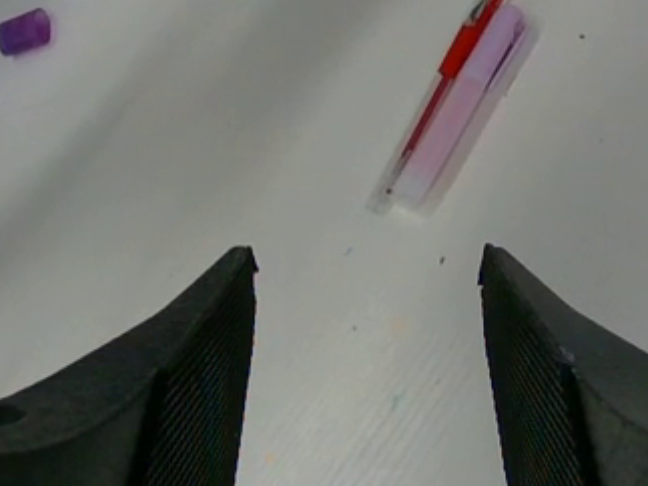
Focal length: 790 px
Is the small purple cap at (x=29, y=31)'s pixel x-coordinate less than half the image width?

yes

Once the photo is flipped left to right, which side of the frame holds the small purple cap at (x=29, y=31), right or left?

right

